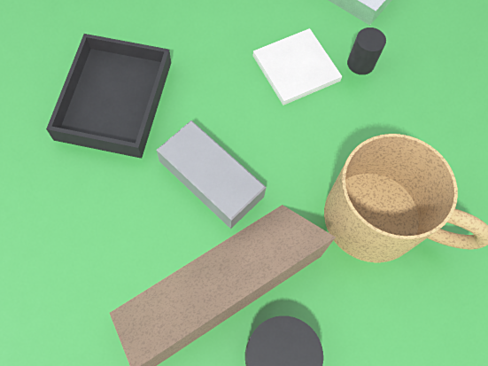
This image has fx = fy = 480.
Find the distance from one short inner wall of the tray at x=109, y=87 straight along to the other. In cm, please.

9

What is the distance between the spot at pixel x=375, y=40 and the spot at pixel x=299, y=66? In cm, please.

6

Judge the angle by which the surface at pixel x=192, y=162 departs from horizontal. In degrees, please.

0

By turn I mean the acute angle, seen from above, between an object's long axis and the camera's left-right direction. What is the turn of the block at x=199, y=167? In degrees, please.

44

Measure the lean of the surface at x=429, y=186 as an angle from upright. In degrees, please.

0

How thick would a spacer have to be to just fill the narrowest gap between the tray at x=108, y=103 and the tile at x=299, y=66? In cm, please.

7

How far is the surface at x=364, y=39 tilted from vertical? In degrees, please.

90

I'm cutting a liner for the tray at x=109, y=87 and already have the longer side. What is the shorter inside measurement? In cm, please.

7

